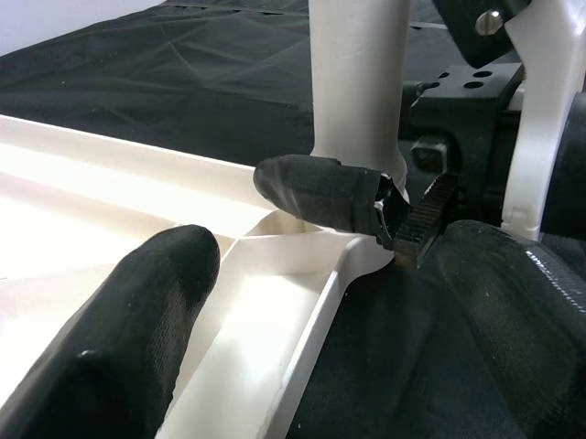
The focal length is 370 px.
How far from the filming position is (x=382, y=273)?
0.187 meters

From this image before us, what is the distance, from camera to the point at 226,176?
0.205 meters

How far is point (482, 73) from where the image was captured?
0.127 meters

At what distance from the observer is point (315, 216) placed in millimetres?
136

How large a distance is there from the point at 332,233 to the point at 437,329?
0.207ft

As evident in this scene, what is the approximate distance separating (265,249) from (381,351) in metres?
0.068

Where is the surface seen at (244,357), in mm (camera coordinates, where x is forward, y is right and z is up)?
(156, -21, -59)

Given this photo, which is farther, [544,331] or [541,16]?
[541,16]

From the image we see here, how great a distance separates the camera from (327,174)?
0.129m

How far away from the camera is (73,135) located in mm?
237

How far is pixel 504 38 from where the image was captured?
0.301ft

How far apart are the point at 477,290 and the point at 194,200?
165 mm

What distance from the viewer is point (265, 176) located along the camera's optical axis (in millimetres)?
143

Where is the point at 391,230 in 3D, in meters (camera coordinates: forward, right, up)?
(0.123, 0.032, -0.004)

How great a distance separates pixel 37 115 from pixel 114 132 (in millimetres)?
94

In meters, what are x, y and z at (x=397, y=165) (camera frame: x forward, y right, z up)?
(0.171, 0.047, 0.024)

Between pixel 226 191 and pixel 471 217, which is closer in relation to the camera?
pixel 471 217

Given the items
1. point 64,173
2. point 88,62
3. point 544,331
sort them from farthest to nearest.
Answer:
1. point 88,62
2. point 64,173
3. point 544,331

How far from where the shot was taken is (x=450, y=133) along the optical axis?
0.120 metres

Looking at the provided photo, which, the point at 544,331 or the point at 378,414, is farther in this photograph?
the point at 378,414

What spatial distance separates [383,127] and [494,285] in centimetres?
9.4

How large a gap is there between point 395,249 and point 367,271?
0.065 m

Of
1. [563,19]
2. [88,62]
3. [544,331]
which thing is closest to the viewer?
[544,331]
